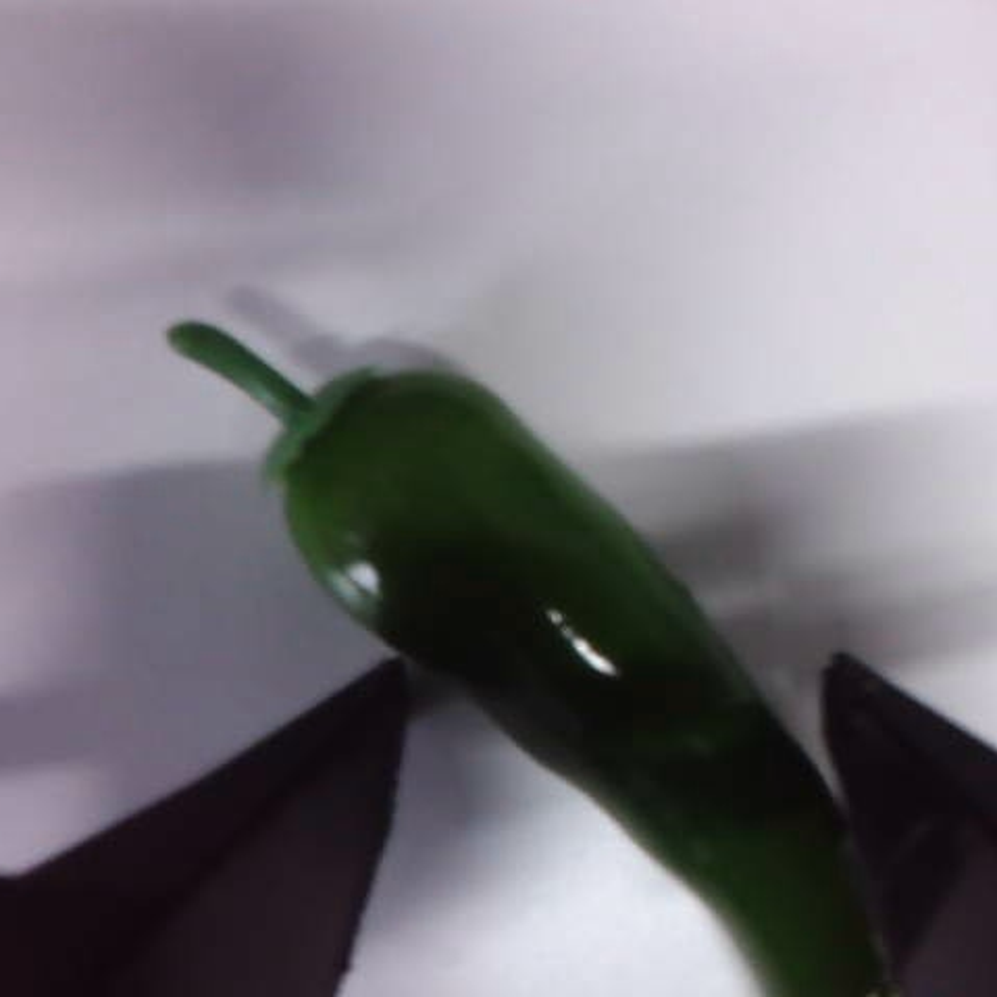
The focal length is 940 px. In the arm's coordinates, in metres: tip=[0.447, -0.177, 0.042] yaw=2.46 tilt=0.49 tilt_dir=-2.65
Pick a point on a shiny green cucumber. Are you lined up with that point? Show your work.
Shiny green cucumber: at (540, 625)
Spot straight below the gripper: (614, 690)
Offset right in the picture ≈ -0.013 m
Offset up in the picture ≈ 0.009 m
Picture right, in the arm's axes = (cos(yaw), sin(yaw)) = (cos(2.46), sin(2.46)) = (-0.777, 0.630)
Picture up, in the arm's axes = (-sin(yaw), cos(yaw)) = (-0.630, -0.777)
Move = offset right * picture right + offset up * picture up = -0.013 * (-0.777, 0.630) + 0.009 * (-0.630, -0.777) = (0.004, -0.015) m
New position = tip + move = (0.447, -0.177) + (0.004, -0.015) = (0.451, -0.192) m
Distance to move = sqrt(0.004^2 + (-0.015)^2) = 0.016 m
Lined up (within 0.02 m)? 0.016 < 0.02, so yes
